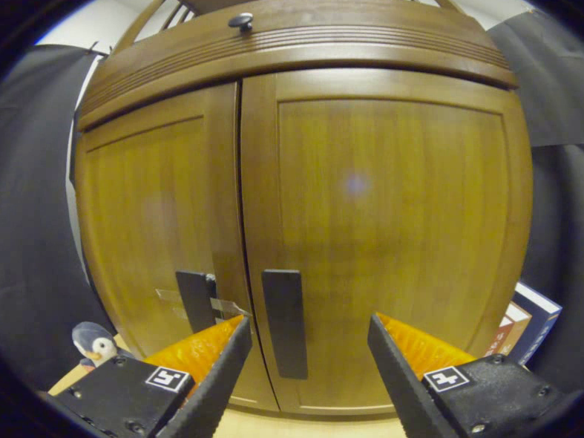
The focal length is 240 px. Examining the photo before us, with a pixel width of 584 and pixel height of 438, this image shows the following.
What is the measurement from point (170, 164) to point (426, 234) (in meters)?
0.247

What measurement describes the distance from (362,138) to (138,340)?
1.463ft

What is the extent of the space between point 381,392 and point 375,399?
28 millimetres

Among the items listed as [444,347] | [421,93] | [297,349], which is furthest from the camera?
[297,349]

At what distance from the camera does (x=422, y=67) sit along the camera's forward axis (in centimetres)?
14.6

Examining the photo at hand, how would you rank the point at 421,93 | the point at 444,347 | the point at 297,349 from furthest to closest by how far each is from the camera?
the point at 297,349, the point at 421,93, the point at 444,347

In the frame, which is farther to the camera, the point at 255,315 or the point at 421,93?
the point at 255,315

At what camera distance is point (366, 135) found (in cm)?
17.1

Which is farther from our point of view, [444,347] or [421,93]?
[421,93]

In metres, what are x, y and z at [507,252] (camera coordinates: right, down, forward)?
(0.212, 0.036, 0.159)

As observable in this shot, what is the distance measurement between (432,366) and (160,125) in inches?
11.81

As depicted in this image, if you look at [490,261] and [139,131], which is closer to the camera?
[490,261]

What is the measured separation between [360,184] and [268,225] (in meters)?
0.086

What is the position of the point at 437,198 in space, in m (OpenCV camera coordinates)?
(0.120, -0.020, 0.169)

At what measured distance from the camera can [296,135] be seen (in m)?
0.182

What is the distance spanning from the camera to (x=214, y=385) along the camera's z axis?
74mm

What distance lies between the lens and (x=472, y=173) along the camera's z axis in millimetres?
157

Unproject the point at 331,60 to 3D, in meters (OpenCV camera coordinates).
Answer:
(0.031, -0.157, 0.160)

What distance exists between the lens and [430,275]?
0.182m

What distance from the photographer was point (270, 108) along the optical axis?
0.181 meters

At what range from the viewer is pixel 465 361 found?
6.7cm

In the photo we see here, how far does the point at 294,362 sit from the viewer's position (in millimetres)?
194

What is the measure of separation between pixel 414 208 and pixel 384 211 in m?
0.026
